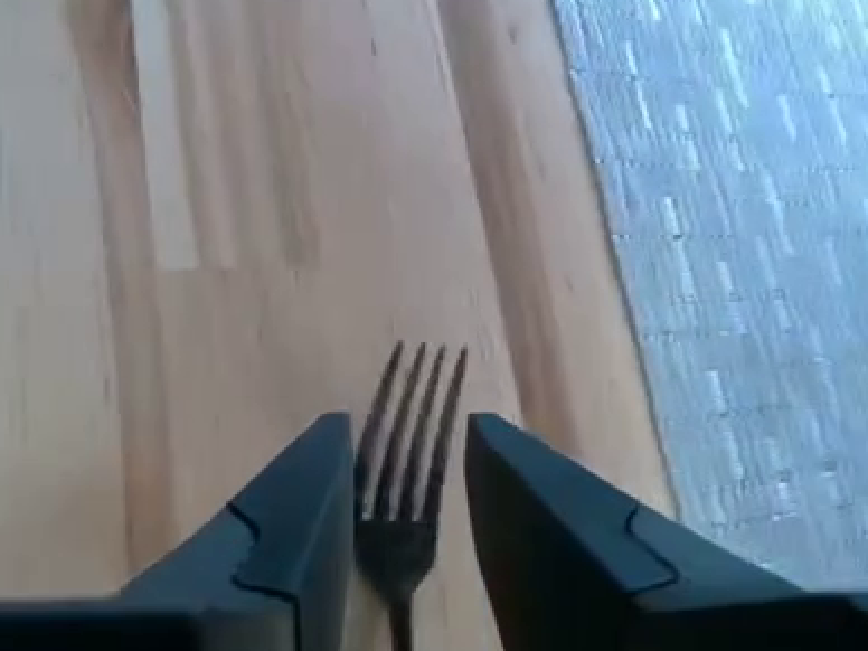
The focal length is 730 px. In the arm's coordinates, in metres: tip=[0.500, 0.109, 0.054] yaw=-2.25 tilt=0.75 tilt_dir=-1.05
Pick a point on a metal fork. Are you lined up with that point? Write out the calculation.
Metal fork: at (397, 515)
Going straight down, the gripper lands at: (317, 481)
Error right in the picture ≈ 0.018 m
Error up in the picture ≈ -0.006 m
Picture right, in the arm's axes = (cos(yaw), sin(yaw)) = (cos(-2.25), sin(-2.25)) = (-0.628, -0.778)
Picture up, in the arm's axes = (-sin(yaw), cos(yaw)) = (0.778, -0.628)
Move = error right × picture right + error up × picture up = 0.018 × (-0.628, -0.778) + (-0.006) × (0.778, -0.628) = (-0.016, -0.010) m
Target = tip + move = (0.500, 0.109) + (-0.016, -0.010) = (0.484, 0.099) m
Length of the move = √((-0.016)² + (-0.010)²) = 0.019 m
Lined up (within 0.02 m)? 0.019 < 0.02, so yes
